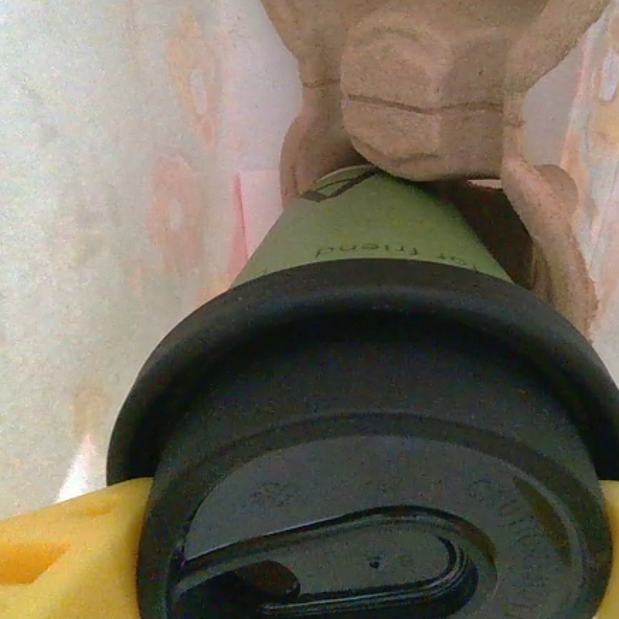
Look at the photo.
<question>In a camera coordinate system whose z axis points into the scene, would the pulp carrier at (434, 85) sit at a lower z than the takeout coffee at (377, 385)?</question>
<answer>No.</answer>
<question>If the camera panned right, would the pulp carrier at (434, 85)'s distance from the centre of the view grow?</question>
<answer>No.</answer>
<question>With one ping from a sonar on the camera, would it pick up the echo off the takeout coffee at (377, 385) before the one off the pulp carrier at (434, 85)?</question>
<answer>Yes.</answer>
